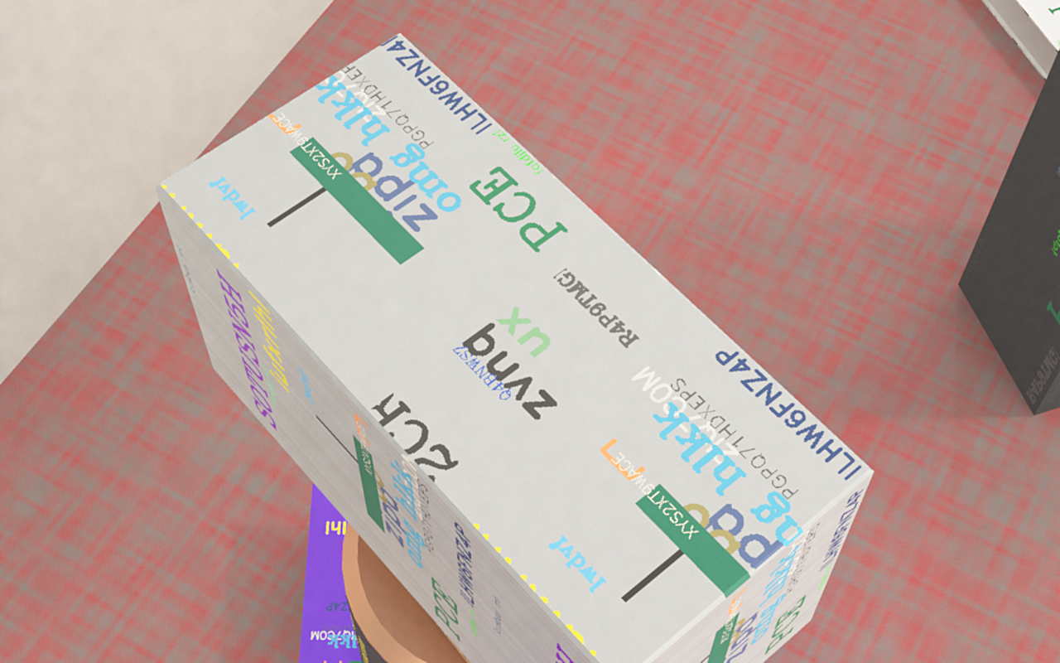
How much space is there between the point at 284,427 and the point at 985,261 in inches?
15.20

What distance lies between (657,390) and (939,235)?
435mm

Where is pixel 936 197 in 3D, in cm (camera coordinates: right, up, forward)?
(17.9, 5.9, 70.5)

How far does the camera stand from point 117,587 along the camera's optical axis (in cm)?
60.6

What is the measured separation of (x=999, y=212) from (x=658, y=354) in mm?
372

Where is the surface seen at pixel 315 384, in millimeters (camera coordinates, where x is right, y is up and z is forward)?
(-41, -10, 305)

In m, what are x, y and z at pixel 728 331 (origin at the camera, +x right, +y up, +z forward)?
(0.083, 0.000, 0.668)

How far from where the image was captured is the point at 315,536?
583mm

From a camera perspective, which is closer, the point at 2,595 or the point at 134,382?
the point at 2,595

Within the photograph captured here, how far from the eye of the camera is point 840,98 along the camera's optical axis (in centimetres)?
73.4

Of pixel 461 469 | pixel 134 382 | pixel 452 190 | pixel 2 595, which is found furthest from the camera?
pixel 134 382

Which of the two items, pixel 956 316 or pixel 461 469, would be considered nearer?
pixel 461 469

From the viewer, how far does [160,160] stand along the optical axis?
0.69 meters

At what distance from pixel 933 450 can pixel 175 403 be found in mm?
306

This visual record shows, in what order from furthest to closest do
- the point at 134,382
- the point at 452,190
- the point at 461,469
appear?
the point at 134,382, the point at 452,190, the point at 461,469

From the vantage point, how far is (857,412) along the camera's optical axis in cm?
64.8

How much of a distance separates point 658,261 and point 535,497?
0.41m

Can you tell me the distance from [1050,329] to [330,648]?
0.30 meters

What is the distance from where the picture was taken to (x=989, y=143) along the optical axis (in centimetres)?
72.1

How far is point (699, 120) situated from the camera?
0.73m

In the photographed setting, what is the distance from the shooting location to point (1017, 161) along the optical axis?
60.2 cm

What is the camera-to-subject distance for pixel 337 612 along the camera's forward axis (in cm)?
56.7

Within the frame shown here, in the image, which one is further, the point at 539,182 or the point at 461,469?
the point at 539,182
